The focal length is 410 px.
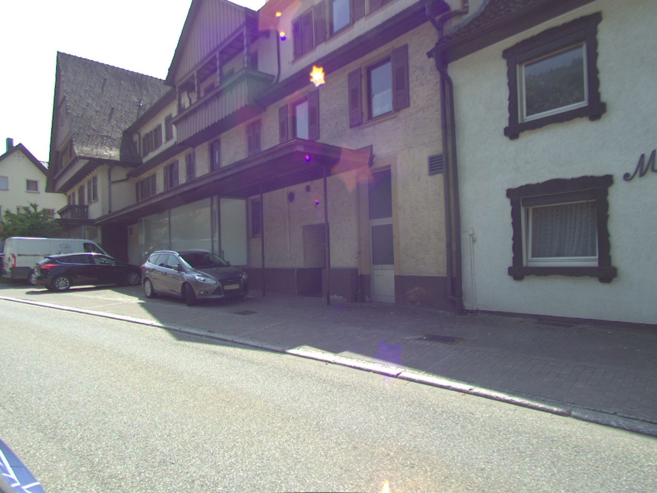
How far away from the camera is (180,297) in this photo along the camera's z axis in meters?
11.6

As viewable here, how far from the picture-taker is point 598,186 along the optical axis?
6.84 meters

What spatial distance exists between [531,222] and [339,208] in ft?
16.7

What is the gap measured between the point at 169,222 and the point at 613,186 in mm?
16169

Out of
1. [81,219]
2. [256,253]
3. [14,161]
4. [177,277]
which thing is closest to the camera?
[177,277]

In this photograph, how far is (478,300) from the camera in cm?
840

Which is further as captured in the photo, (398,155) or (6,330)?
(398,155)

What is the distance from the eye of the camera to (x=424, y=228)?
9367 mm

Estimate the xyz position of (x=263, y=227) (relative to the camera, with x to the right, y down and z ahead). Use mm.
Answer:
(-2291, -638, 14357)

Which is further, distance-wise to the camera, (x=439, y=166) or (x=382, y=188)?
(x=382, y=188)

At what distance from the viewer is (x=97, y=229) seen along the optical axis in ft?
80.9

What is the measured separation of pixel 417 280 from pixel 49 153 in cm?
3281

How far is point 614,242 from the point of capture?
6678 mm

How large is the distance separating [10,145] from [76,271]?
34.5 meters

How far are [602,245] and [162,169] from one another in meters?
20.7

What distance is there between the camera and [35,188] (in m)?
42.4

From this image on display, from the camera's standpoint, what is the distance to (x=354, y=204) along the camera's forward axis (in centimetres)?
1103

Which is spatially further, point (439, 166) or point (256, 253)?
point (256, 253)

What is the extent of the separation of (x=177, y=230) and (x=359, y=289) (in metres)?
10.7

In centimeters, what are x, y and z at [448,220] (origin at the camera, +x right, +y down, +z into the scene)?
(255, -55, 875)

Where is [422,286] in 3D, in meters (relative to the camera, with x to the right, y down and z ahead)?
(2.14, 0.89, 9.35)

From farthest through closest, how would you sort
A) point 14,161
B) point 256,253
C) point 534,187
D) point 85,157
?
point 14,161 → point 85,157 → point 256,253 → point 534,187

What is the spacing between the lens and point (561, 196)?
728 centimetres
